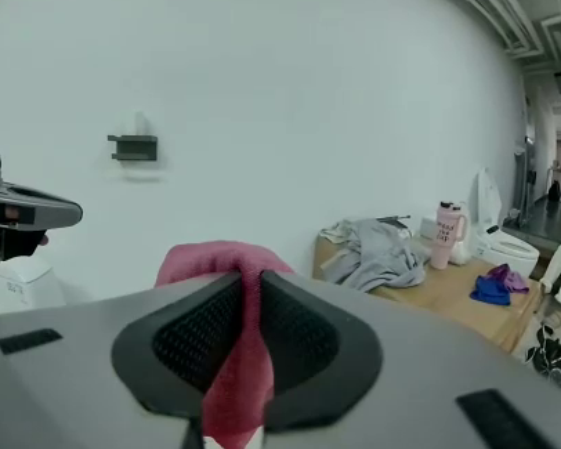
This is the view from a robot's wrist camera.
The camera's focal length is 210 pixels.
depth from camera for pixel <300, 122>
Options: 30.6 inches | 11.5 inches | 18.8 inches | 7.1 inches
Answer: 30.6 inches
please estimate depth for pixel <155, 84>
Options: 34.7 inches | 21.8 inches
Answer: 21.8 inches
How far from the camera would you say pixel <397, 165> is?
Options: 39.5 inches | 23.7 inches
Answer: 39.5 inches
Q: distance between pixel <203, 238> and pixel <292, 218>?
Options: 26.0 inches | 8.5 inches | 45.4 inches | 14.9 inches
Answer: 14.9 inches
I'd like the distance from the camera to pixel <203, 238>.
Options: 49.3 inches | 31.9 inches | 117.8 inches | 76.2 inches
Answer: 31.9 inches
